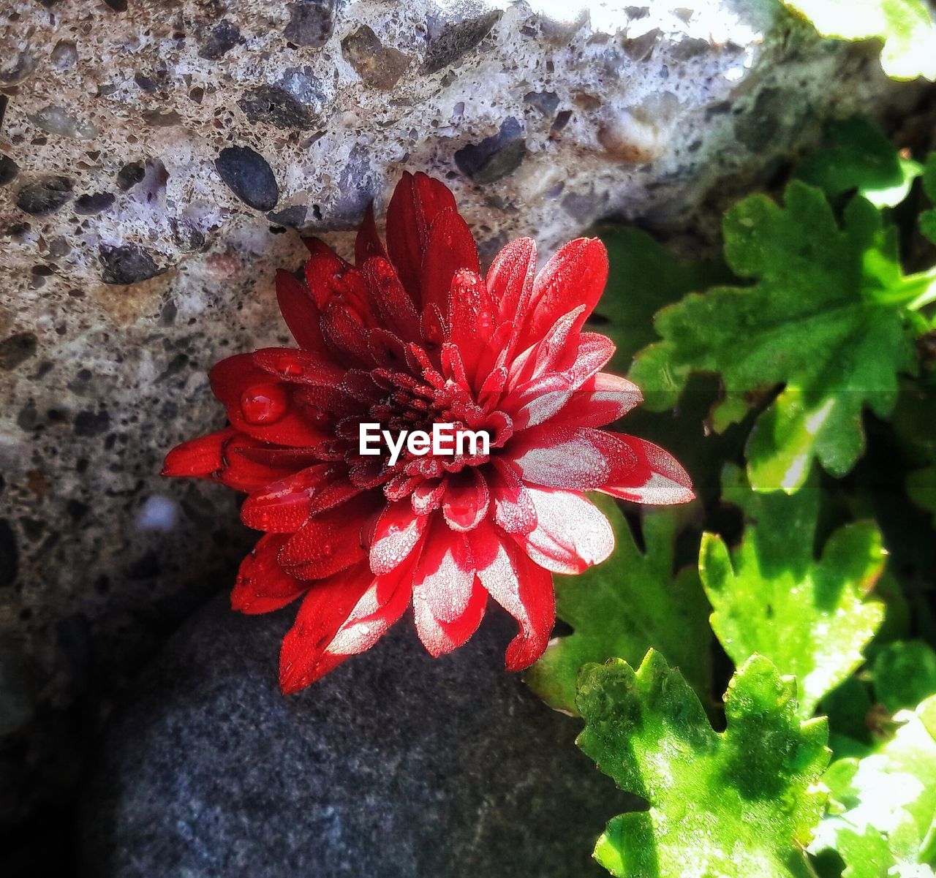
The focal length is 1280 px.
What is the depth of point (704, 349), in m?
0.17
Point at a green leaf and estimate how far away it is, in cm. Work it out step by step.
Location: (794, 332)
Endpoints: (752, 484), (855, 197)
Size in the image = √((855 − 752)² + (484 − 197)²) = 305 px
Actual size ≈ 4.1 cm
Depth = focal length × actual size / size in the image = 1280 × 4.1 / 305 = 17.2 cm
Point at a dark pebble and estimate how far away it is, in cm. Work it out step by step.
Location: (456, 40)
Endpoints: (422, 66), (500, 12)
Size in the image = √((500 − 422)² + (66 − 12)²) = 95 px
Actual size ≈ 1.1 cm
Depth = focal length × actual size / size in the image = 1280 × 1.1 / 95 = 14.8 cm
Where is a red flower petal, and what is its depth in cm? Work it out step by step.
Location: (515, 593)
Endpoints: (485, 521), (540, 654)
Size in the image = √((540 − 485)² + (654 − 521)²) = 144 px
Actual size ≈ 1.5 cm
Depth = focal length × actual size / size in the image = 1280 × 1.5 / 144 = 13.3 cm
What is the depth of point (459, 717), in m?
0.16
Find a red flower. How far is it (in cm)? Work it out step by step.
Location: (422, 380)
Endpoints: (280, 683), (583, 237)
Size in the image = √((583 − 280)² + (683 − 237)²) = 539 px
Actual size ≈ 5.9 cm
Depth = focal length × actual size / size in the image = 1280 × 5.9 / 539 = 14.0 cm
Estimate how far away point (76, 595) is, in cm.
17.7
